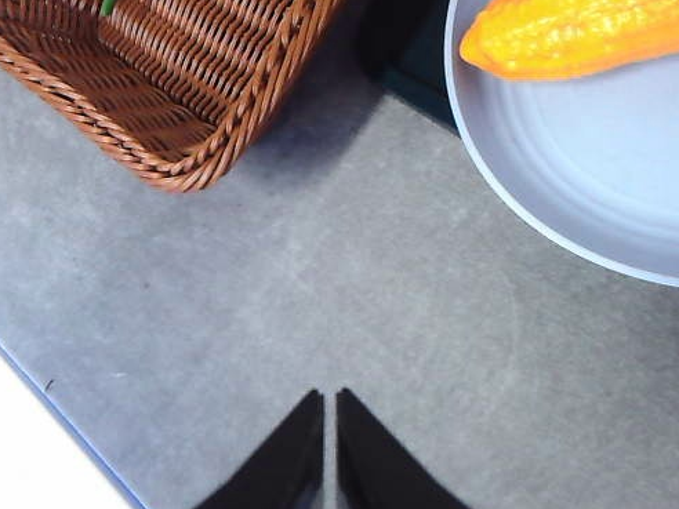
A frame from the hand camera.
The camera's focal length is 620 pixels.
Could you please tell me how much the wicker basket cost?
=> I'm afraid I can't tell the basket's price from a photo.
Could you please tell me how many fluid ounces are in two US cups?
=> 16 fluid ounces
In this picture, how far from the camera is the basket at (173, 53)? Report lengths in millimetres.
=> 346 mm
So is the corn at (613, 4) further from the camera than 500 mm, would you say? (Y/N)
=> N
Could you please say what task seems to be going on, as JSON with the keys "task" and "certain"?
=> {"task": "possibly moving food items between a basket and a pan or plate", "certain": false}
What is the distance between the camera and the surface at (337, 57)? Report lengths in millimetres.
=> 315 mm
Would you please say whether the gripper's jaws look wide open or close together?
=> The gripper's jaws look close together, with only a narrow gap between them.
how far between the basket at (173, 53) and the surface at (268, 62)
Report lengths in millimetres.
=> 124 mm
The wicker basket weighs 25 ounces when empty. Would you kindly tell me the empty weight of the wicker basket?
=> The wicker basket weighs 25 ounces when empty.
